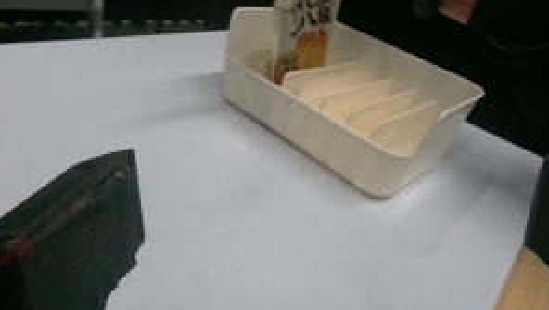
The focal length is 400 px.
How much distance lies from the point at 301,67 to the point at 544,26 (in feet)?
0.71

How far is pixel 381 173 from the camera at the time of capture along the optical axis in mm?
322

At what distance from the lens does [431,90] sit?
399 mm

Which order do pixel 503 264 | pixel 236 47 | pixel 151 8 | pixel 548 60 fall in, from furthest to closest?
pixel 151 8, pixel 236 47, pixel 548 60, pixel 503 264

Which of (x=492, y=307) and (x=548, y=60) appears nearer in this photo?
(x=492, y=307)

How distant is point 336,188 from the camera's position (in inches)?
13.49

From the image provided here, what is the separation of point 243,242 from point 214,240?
19 millimetres

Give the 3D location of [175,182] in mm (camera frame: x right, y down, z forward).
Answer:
(-73, 21, 301)

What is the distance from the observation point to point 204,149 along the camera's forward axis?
0.35 metres

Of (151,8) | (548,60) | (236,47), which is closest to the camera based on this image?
(548,60)

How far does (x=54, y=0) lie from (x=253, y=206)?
1725 mm

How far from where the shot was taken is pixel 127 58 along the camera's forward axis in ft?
1.56

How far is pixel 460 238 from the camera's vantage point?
0.32m

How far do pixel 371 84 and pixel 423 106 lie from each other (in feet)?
0.18

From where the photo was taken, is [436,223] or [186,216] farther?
[436,223]

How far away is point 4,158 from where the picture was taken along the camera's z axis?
28.4 cm

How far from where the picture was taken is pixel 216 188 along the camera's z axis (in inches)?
12.10

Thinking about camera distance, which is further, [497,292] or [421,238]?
[421,238]

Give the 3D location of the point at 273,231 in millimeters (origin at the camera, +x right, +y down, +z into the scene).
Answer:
(0, 53, 280)

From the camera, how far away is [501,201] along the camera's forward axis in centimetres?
38.6

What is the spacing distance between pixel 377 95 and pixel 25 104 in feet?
1.04

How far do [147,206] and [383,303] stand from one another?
0.541ft

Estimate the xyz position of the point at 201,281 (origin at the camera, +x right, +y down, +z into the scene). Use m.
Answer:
(-0.042, 0.072, 0.233)
